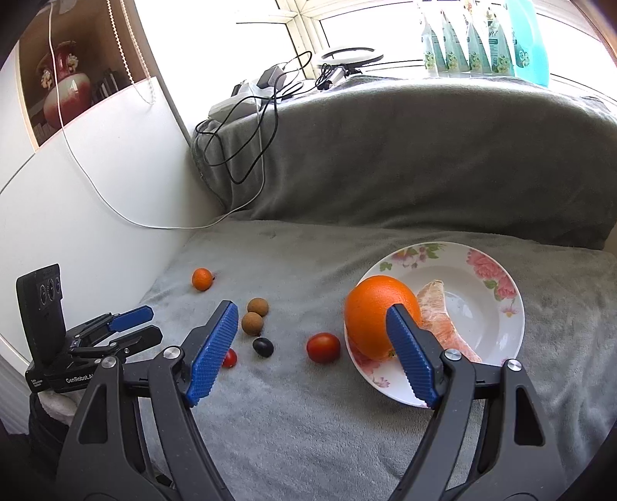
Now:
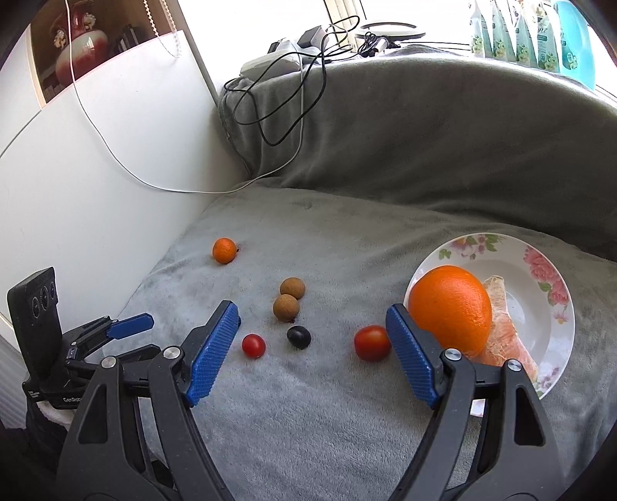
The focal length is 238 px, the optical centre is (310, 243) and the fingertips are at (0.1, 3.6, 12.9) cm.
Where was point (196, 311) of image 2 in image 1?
[180, 332]
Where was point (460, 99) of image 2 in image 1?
[394, 123]
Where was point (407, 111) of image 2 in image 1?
[349, 141]
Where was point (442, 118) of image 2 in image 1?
[381, 143]
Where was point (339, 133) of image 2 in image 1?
[295, 167]
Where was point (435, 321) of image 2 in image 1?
[359, 323]
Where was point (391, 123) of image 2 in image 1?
[337, 154]
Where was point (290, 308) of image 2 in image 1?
[254, 323]
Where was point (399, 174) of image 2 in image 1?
[351, 198]
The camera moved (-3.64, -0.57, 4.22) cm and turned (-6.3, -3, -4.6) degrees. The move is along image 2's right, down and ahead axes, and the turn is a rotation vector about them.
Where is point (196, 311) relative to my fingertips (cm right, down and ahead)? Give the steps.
Match in image 1: (180, 332)
Lens distortion: too large to triangulate
Depth by eye ≈ 27.8 cm
Right of the camera ≈ -14.9 cm
Down from the camera ≈ 8.9 cm
Offset = (right, down, depth) − fingertips = (-14.9, 8.9, 27.8) − (0.1, 3.6, 12.9) = (-15.0, 5.3, 14.9) cm
Between the fingers? no
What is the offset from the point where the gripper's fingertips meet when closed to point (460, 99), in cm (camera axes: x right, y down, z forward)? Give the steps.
Match in image 1: (394, 123)
Lens distortion: too large to triangulate
Depth by eye ≈ 18.5 cm
Right of the camera ≈ 16.4 cm
Down from the camera ≈ -15.7 cm
Offset = (right, down, depth) − fingertips = (16.4, -15.7, 18.5) − (0.1, 3.6, 12.9) = (16.3, -19.3, 5.6) cm
Between the fingers? no
